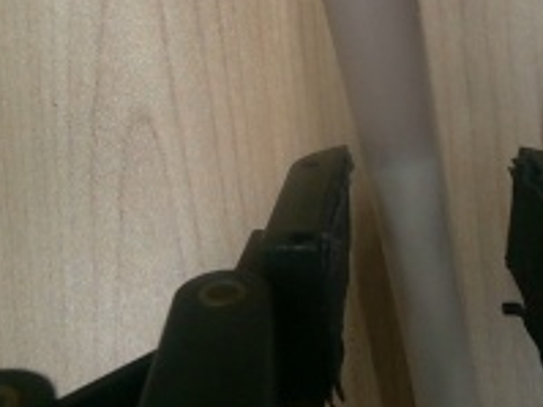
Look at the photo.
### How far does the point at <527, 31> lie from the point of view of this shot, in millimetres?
around 127mm

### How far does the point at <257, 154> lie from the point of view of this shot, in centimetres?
around 13.4cm

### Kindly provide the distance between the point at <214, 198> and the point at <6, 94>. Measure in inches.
around 1.9in

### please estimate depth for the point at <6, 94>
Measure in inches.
around 5.4in

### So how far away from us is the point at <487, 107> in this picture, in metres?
around 0.130m

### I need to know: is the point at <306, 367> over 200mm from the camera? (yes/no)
no

